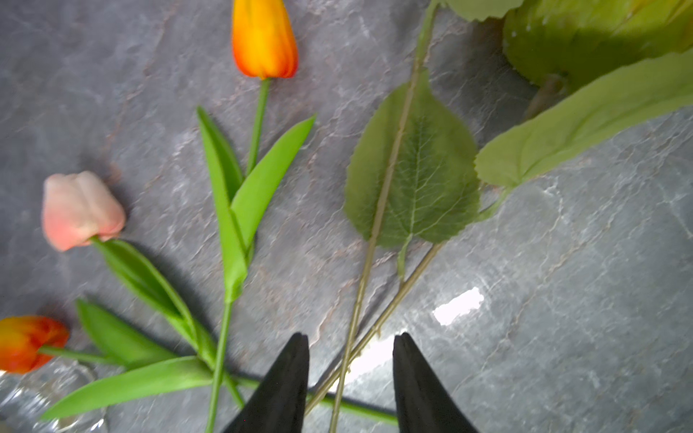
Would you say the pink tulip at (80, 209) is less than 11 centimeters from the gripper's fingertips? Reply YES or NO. NO.
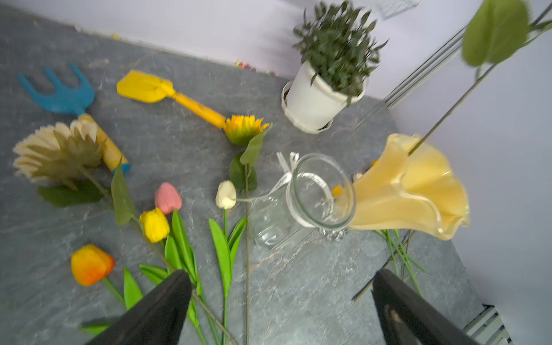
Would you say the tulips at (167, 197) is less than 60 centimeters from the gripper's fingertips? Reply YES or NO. YES.
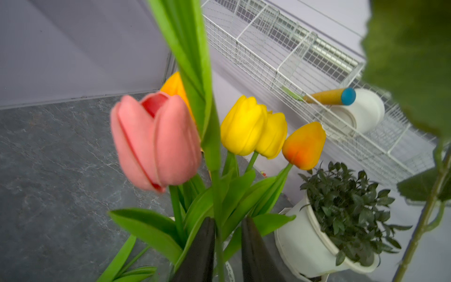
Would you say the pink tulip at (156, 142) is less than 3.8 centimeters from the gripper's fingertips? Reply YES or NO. NO.
